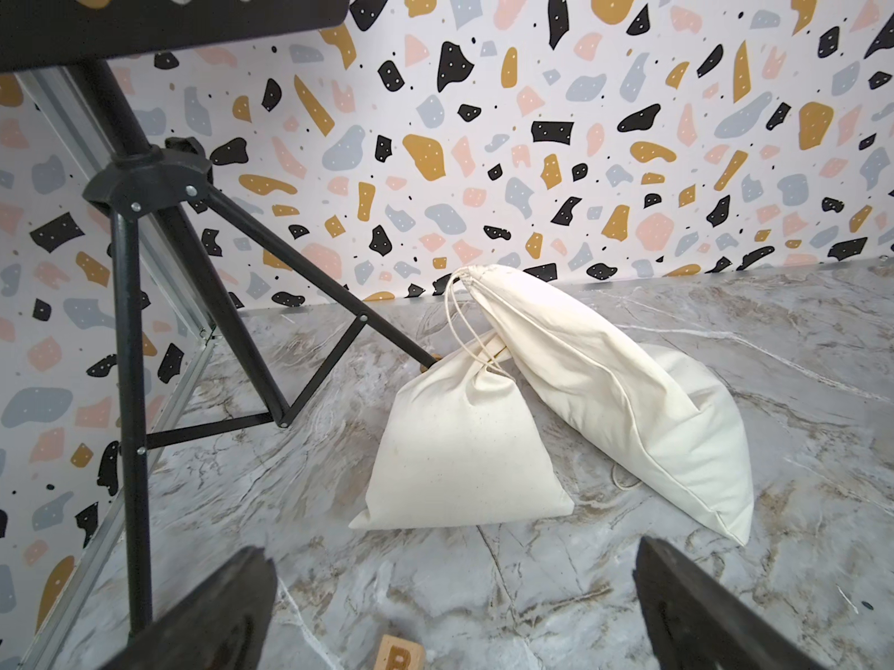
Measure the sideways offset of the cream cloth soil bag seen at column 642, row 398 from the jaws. I'd say 13.6 centimetres right.
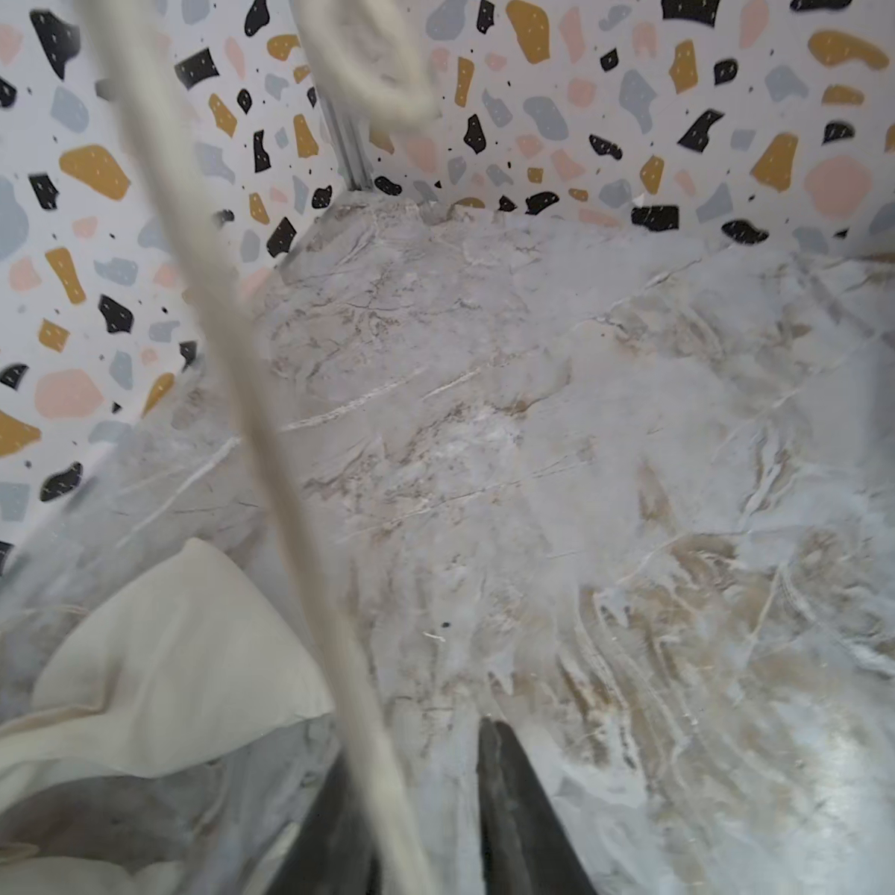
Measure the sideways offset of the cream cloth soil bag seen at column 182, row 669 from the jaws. I'd say 15.2 centimetres left.
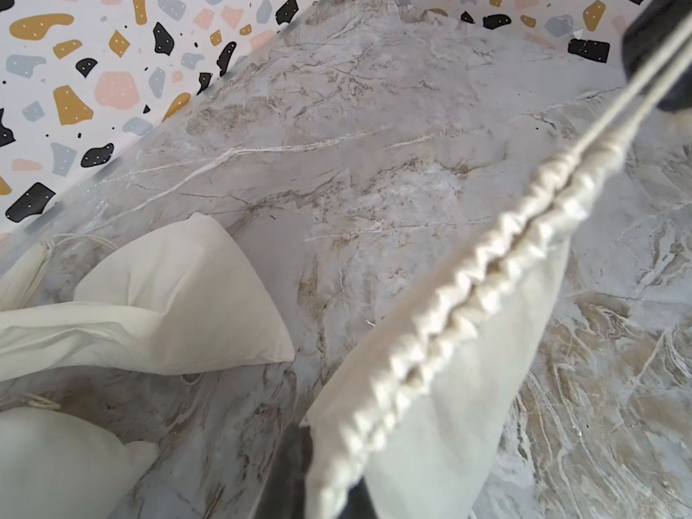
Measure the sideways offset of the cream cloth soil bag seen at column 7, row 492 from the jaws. I'd say 19.3 centimetres left.
